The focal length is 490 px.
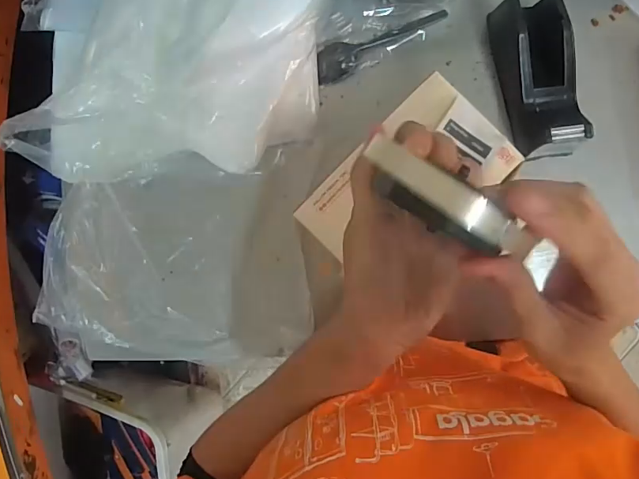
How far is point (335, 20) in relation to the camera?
1.505 ft

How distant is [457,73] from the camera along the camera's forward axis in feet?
1.475

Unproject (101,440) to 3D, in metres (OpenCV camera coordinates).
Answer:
(-0.611, 0.528, 1.146)

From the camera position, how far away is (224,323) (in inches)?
19.34

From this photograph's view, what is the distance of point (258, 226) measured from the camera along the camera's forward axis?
48.5 centimetres

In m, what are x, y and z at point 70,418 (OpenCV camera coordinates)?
(-0.726, 0.489, 1.184)

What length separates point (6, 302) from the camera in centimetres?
63.5

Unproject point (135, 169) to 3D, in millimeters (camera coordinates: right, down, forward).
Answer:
(-195, -74, 482)

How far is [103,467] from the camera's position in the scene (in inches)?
44.52

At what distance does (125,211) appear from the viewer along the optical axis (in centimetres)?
49.8

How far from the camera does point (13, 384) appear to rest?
0.630m

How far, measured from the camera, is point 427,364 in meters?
0.327
